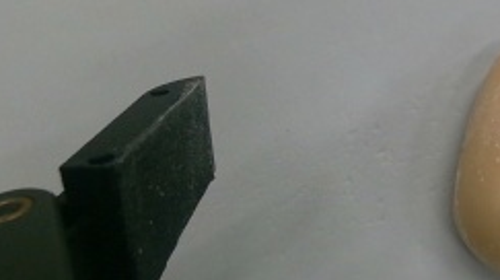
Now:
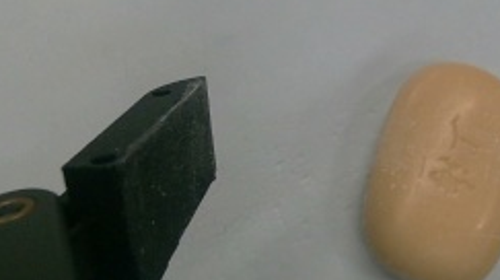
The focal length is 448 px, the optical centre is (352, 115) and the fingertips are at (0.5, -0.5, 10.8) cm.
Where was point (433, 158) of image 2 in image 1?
out of view
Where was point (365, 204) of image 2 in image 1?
[457, 183]
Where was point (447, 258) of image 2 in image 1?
out of view
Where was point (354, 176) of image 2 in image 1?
[437, 155]
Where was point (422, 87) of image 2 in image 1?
out of view
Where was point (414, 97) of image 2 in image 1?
out of view
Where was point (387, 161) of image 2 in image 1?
[490, 133]
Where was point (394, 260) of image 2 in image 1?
[495, 247]
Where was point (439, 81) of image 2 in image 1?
out of view
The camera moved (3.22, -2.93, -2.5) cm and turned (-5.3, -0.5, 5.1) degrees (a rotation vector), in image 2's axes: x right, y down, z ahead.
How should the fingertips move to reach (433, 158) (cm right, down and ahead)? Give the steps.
Same point in image 1: out of view, so can't triangulate
Depth ≈ 16.8 cm
Right of the camera = (x - centre x) · depth / focal length = (433 - 352) · 16.8 / 448 = 3.0 cm
Down from the camera = (y - centre y) · depth / focal length = (158 - 115) · 16.8 / 448 = 1.6 cm
From the fingertips = (right, down, depth) - fingertips = (3.0, 1.6, 16.8) - (0.5, -0.5, 10.8) = (2.5, 2.1, 6.0) cm
If I closed now, would that point be between the fingertips? no
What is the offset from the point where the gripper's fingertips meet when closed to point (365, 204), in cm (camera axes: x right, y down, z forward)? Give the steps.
Same point in image 1: (457, 183)
Lens distortion: small
Corrected for the turn = (457, 183) rotated by (5.3, 0.5, -5.1) degrees = (464, 132)
Shift in x = 464 - 365 = 99 px
Pixels from centre = 464 - 352 = 112 px
Depth = (focal length · move right - pixels from centre · move ahead) / shift = (448 · 3.22 - 112 · (-2.5)) / 99 = (1442.56 - (-280)) / 99 = 1722.56 / 99 = 17.4 cm
Right of the camera = (x - centre x) · depth / focal length = (365 - 352) · 17.4 / 448 = 0.5 cm
Down from the camera = (y - centre y) · depth / focal length = (204 - 115) · 17.4 / 448 = 3.5 cm
From the fingertips = (right, down, depth) - fingertips = (0.5, 3.5, 17.4) - (0.5, -0.5, 10.8) = (0.0, 4.0, 6.6) cm
If I closed now, would that point be between the fingertips? no
